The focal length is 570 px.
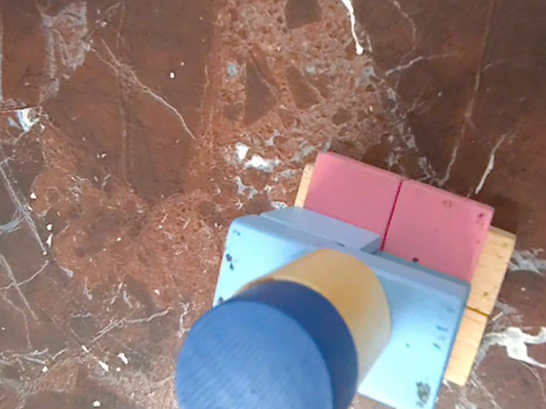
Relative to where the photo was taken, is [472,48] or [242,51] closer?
[472,48]

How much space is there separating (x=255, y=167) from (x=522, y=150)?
9.9cm

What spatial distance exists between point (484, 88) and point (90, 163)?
0.166 metres

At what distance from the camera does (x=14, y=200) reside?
27.7cm

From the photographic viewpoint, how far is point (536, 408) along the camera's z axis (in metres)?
0.191

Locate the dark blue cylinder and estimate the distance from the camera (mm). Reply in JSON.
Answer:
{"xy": [260, 383], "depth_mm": 97}

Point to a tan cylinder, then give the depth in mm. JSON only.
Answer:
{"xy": [339, 294], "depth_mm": 112}

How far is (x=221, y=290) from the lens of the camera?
0.497 ft

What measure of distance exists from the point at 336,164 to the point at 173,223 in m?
0.088

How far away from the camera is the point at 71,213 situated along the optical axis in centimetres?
26.5

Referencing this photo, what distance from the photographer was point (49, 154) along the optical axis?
0.267 meters

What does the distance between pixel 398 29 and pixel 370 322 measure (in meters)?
0.119

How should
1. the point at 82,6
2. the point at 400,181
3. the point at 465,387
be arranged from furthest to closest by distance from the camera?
the point at 82,6 > the point at 465,387 > the point at 400,181

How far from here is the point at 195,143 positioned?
0.780ft

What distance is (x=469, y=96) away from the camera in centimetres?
19.3

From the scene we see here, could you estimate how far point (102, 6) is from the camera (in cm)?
25.1

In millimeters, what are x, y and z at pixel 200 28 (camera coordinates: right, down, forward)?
(-28, -66, 233)

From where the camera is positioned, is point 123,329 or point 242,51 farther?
point 123,329

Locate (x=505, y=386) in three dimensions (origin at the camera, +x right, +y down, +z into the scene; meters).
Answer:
(0.081, 0.059, 0.194)
